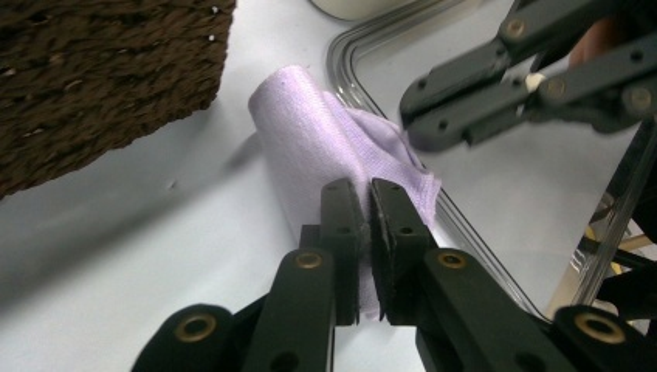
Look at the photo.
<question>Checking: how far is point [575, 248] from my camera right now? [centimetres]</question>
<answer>20.6 cm.</answer>
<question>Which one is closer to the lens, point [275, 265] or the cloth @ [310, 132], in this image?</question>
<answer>The cloth @ [310, 132].</answer>
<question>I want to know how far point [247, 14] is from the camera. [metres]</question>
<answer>0.166 m.</answer>
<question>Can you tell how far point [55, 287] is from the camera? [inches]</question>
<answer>4.0 in.</answer>
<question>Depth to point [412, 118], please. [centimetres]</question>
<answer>12.4 cm.</answer>
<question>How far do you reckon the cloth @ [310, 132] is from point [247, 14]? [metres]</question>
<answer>0.108 m.</answer>
